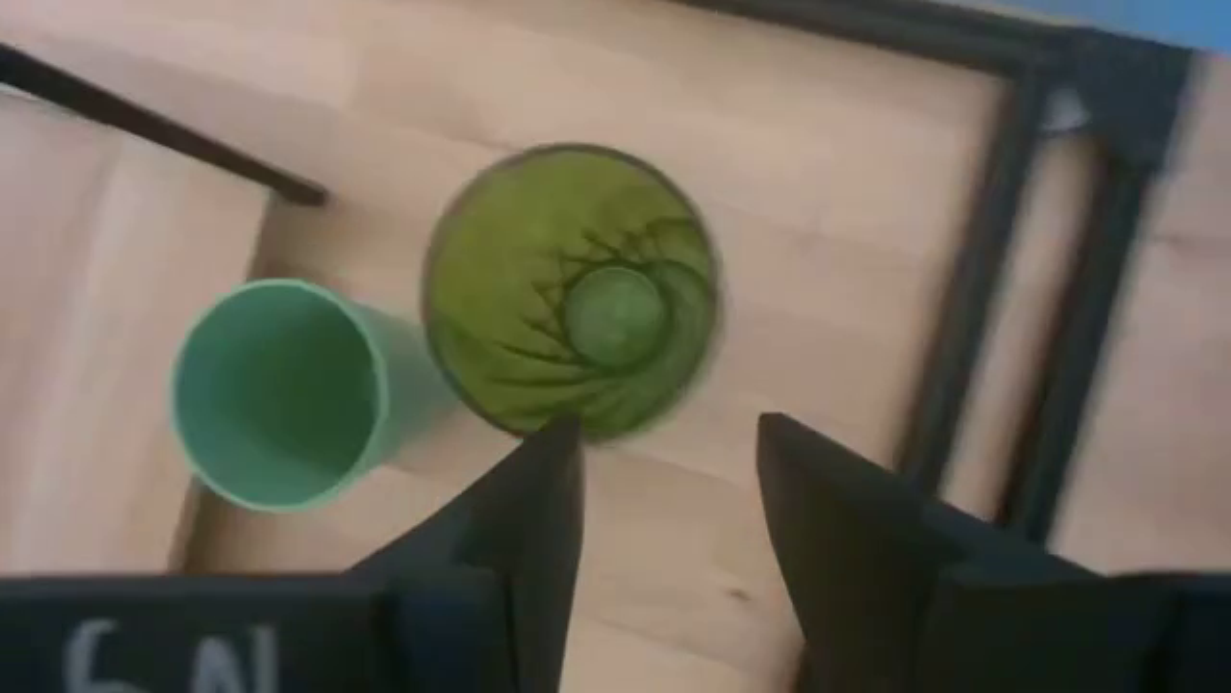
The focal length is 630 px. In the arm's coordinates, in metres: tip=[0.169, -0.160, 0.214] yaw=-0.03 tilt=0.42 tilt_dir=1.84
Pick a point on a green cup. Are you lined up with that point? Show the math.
Green cup: at (283, 391)
Spot straight below the gripper: (690, 401)
Gap right in the image: about -0.187 m
Gap up in the image: about 0.005 m
Image right, in the arm's axes = (cos(yaw), sin(yaw)) = (cos(-0.03), sin(-0.03)) = (1.000, -0.030)
Image up, in the arm's axes = (-sin(yaw), cos(yaw)) = (0.030, 1.000)
Move = gap right * image right + gap up * image up = -0.187 * (1.000, -0.030) + 0.005 * (0.030, 1.000) = (-0.187, 0.011) m
New position = tip + move = (0.169, -0.160) + (-0.187, 0.011) = (-0.018, -0.149) m
Length of the move = sqrt((-0.187)^2 + 0.011^2) = 0.187 m
Lined up (within 0.02 m)? 0.187 >= 0.02, so no
